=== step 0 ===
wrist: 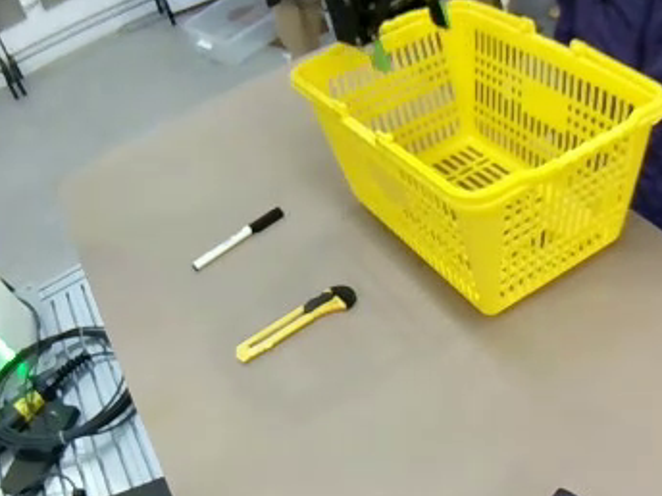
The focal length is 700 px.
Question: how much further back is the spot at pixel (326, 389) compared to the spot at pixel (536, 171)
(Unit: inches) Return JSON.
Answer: {"value_in": 5.6}

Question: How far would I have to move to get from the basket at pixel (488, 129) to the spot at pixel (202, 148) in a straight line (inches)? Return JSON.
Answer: {"value_in": 19.6}

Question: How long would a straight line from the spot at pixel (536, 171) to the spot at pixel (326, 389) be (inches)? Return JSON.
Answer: {"value_in": 12.0}

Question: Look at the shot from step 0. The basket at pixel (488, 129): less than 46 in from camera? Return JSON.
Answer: {"value": true}

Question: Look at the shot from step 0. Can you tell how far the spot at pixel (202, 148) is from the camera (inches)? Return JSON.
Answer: {"value_in": 45.4}

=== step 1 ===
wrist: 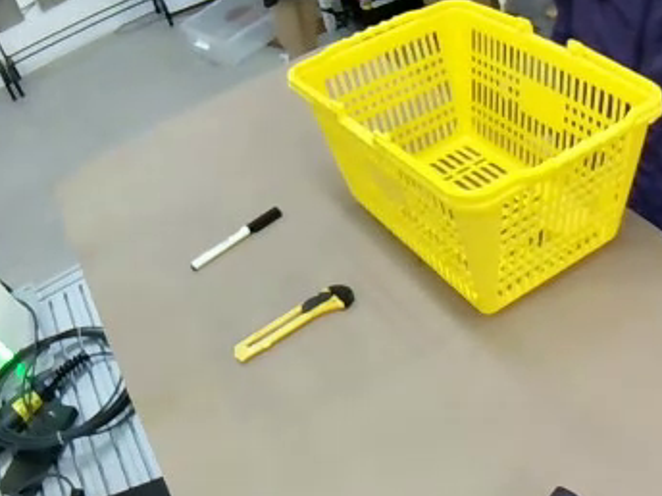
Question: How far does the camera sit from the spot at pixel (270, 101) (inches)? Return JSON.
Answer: {"value_in": 46.8}

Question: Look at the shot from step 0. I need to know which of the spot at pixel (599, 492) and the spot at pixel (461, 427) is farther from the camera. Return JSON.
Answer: {"value": "spot at pixel (461, 427)"}

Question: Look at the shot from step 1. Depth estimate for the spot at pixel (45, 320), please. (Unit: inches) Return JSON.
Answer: {"value_in": 38.8}

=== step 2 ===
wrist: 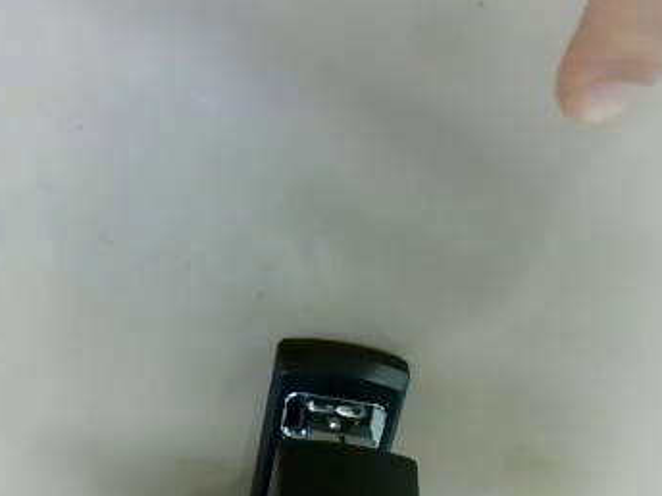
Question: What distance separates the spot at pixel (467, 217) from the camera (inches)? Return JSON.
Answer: {"value_in": 5.8}

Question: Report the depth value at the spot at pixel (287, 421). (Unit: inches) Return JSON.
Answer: {"value_in": 5.7}

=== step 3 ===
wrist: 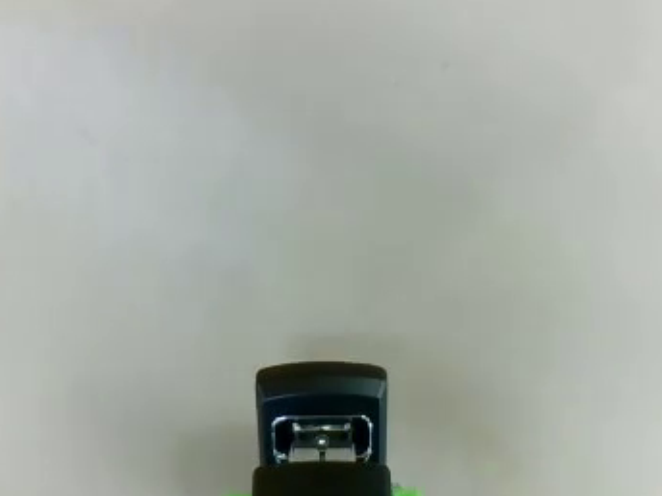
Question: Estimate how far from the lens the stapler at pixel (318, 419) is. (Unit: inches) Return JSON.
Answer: {"value_in": 5.5}

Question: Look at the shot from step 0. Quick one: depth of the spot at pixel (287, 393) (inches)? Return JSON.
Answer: {"value_in": 28.3}

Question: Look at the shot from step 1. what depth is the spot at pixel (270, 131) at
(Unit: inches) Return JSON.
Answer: {"value_in": 43.7}

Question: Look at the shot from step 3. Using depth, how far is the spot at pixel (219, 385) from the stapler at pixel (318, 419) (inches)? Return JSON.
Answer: {"value_in": 3.1}

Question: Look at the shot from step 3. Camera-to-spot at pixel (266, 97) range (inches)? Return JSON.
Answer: {"value_in": 7.6}

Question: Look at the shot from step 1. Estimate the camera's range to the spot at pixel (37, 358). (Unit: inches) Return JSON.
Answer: {"value_in": 36.3}

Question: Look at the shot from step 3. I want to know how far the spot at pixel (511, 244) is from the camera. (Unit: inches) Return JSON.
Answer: {"value_in": 7.8}

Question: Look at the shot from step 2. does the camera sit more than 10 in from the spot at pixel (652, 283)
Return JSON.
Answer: {"value": false}

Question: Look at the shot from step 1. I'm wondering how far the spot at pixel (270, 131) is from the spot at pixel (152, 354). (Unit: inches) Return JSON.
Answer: {"value_in": 17.3}

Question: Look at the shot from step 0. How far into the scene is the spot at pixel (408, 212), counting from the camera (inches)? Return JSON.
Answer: {"value_in": 28.4}

